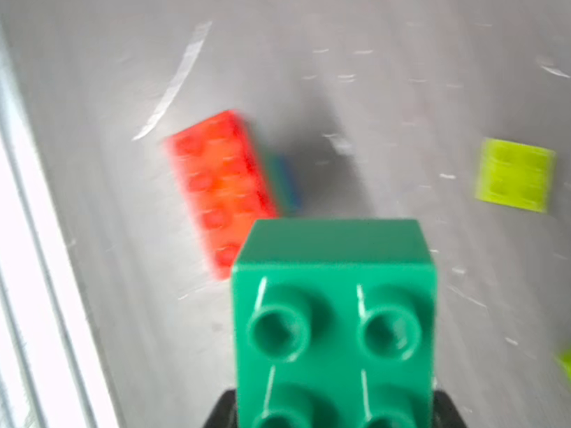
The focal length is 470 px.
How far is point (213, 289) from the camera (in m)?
0.280
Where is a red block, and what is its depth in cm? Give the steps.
Position in the image: (217, 163)
Edges: (191, 208), (264, 179)
Span in pixels = sqrt((264 - 191)**2 + (208 - 179)**2) = 79 px
Actual span ~ 3.4 cm
Depth = focal length * actual span / span in pixels = 470 * 3.4 / 79 = 20.2 cm
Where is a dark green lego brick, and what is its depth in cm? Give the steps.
Position in the image: (333, 283)
Edges: (237, 389), (431, 391)
Span in pixels = sqrt((431 - 237)**2 + (391 - 389)**2) = 194 px
Actual span ~ 2.9 cm
Depth = focal length * actual span / span in pixels = 470 * 2.9 / 194 = 7.0 cm
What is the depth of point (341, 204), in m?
0.276
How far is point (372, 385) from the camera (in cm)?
7.0
